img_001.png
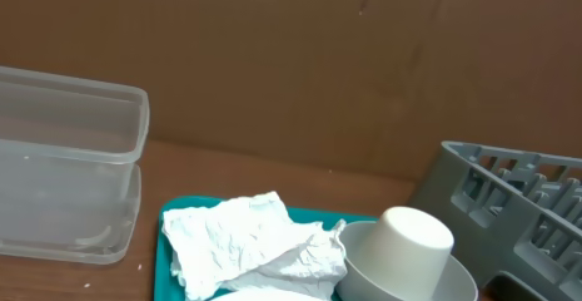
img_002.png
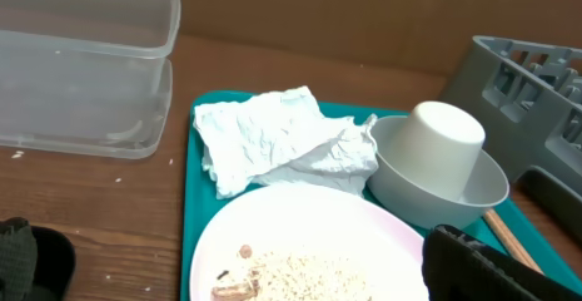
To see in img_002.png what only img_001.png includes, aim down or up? Up.
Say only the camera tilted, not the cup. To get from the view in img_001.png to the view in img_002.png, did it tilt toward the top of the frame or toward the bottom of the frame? Toward the bottom of the frame.
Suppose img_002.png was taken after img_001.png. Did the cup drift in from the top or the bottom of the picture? The bottom.
